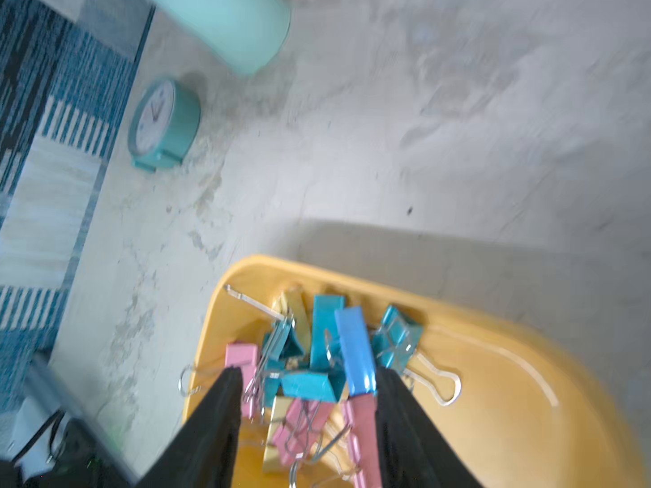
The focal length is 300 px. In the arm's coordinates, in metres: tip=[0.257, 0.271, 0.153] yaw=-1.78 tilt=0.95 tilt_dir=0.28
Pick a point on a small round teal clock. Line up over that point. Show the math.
Small round teal clock: at (161, 122)
Where the gripper would land: (423, 358)
Offset right in the image ≈ -0.306 m
Offset up in the image ≈ 0.267 m
Image right, in the arm's axes = (cos(yaw), sin(yaw)) = (cos(-1.78), sin(-1.78)) = (-0.208, -0.978)
Image up, in the arm's axes = (-sin(yaw), cos(yaw)) = (0.978, -0.208)
Move = offset right × image right + offset up × image up = -0.306 × (-0.208, -0.978) + 0.267 × (0.978, -0.208) = (0.325, 0.244) m
Target = tip + move = (0.257, 0.271) + (0.325, 0.244) = (0.582, 0.515) m
Length of the move = √(0.325² + 0.244²) = 0.406 m
Already lined up (within 0.02 m)? 0.406 ≥ 0.02, so no
